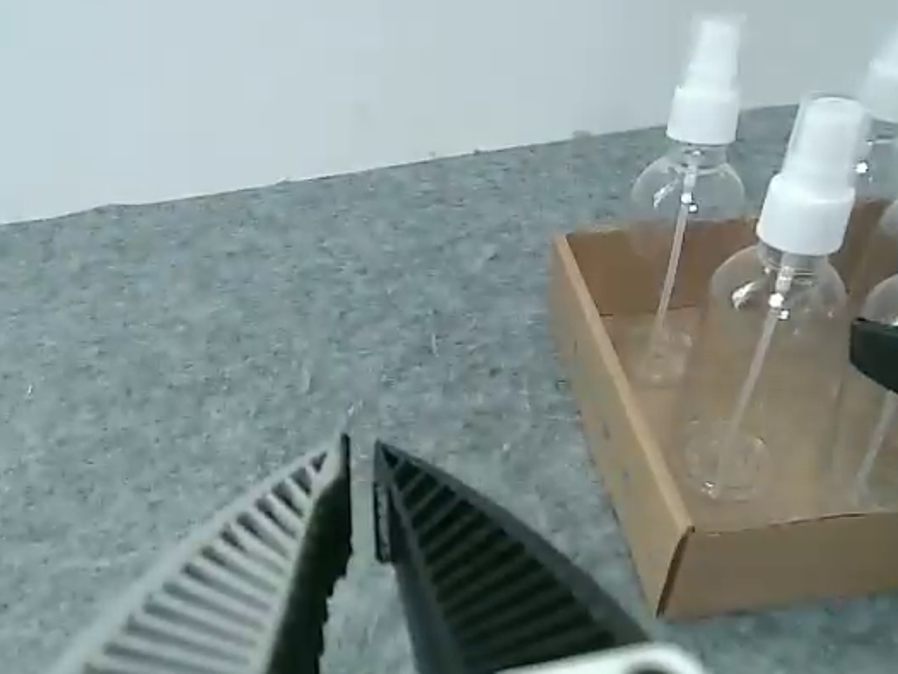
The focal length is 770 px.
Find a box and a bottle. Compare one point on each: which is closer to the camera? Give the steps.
Box: pixel (705, 560), depth ≈ 24.3 cm
Bottle: pixel (692, 185), depth ≈ 30.3 cm
Compare the depths: 24.3 < 30.3
Answer: box
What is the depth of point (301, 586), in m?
0.10
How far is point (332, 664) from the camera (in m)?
0.26
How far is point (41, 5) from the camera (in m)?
0.46
